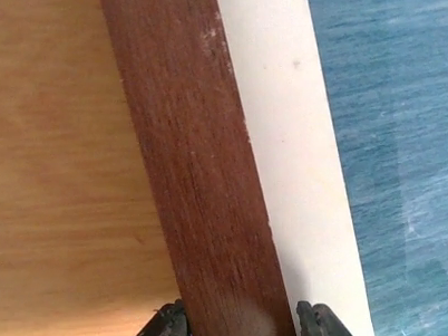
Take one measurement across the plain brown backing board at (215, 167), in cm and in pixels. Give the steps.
Real span ≈ 2.1 cm
Edges: (151, 184), (253, 158)
Apparent span = √((253 − 151)² + (184 − 158)²) = 105 px
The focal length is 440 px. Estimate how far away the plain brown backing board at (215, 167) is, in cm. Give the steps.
Depth = focal length × real span ÷ apparent span = 440 × 2.1 ÷ 105 = 8.8 cm
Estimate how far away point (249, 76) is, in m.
0.114
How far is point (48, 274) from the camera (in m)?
0.109
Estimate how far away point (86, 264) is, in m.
0.111
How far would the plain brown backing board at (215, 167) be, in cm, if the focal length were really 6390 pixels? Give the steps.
Depth = focal length × real span ÷ apparent span = 6390 × 2.1 ÷ 105 = 127.8 cm
